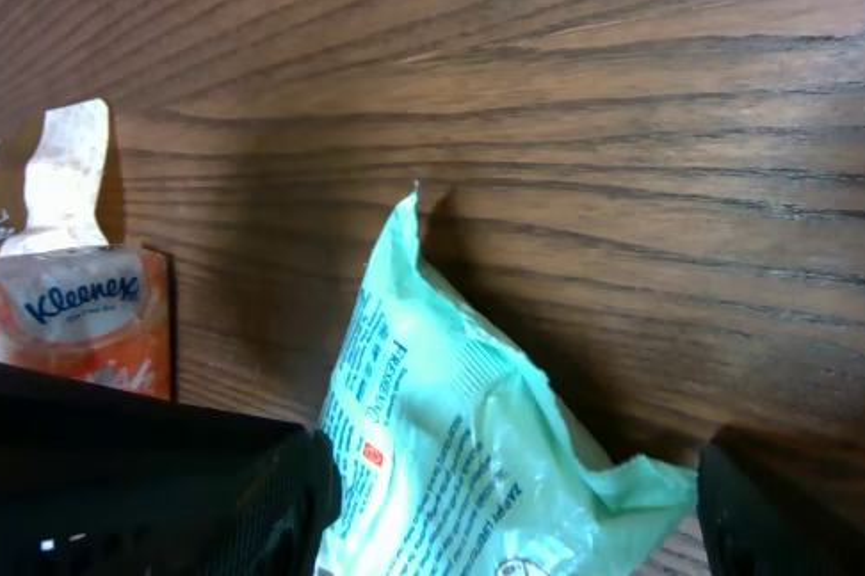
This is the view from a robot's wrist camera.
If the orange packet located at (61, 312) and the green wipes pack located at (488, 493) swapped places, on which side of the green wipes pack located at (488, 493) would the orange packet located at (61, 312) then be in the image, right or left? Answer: right
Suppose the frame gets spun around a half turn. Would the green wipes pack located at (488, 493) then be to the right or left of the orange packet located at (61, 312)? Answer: left
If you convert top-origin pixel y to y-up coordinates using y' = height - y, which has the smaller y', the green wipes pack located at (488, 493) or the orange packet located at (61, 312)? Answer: the green wipes pack
